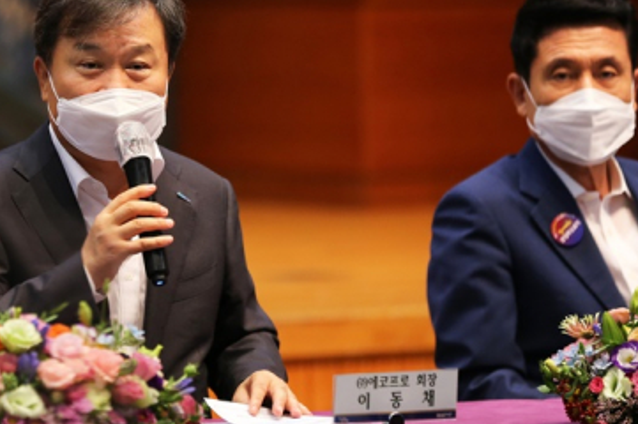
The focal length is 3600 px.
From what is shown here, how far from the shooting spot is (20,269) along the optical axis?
241 inches

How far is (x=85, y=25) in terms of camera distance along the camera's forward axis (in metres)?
6.05

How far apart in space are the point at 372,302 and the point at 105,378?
6.06 m

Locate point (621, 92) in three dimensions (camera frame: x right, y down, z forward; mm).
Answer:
(596, -235, 7128)

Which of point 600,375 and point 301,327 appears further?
point 301,327

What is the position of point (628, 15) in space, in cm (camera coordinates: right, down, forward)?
(62, -39, 721)

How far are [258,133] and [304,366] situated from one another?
24.6 ft

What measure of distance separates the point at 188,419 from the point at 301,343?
5174 mm

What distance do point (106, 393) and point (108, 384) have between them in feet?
0.10

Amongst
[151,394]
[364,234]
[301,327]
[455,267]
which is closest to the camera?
[151,394]

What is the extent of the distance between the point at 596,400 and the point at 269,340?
1.06 m

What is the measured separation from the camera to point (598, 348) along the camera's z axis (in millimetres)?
5572

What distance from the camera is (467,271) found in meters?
6.98

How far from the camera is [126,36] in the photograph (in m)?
6.05

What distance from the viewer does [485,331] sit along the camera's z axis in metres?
6.83

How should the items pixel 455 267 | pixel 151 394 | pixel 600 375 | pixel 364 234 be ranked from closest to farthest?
1. pixel 151 394
2. pixel 600 375
3. pixel 455 267
4. pixel 364 234

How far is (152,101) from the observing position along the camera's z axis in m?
6.01

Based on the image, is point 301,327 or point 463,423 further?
point 301,327

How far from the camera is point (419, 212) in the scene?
1615 centimetres

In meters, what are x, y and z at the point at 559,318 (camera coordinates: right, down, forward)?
(0.46, 0.21, 6.98)

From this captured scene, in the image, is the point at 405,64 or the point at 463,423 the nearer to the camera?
the point at 463,423

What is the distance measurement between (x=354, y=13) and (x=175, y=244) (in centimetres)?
1047

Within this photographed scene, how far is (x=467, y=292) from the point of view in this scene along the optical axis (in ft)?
22.7
